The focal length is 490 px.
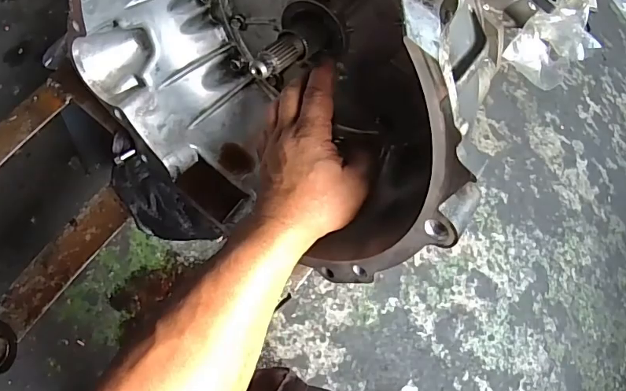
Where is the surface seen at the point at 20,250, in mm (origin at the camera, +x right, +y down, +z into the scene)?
(-477, 70, 690)

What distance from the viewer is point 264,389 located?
0.42 m

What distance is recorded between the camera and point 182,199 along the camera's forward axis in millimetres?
496

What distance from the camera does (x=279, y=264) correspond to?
0.36 m

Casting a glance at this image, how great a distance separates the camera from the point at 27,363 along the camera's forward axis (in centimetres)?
62.9

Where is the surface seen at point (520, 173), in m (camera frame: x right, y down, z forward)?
(0.482, -0.072, 1.057)

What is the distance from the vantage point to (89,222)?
0.47m

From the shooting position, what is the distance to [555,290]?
965mm

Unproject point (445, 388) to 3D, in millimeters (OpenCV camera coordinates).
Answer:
(248, 335, 805)

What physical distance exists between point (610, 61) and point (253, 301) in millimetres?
1664

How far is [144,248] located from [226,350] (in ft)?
1.61

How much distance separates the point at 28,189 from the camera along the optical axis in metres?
0.72

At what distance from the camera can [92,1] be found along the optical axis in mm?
361

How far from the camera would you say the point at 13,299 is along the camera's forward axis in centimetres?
41.0
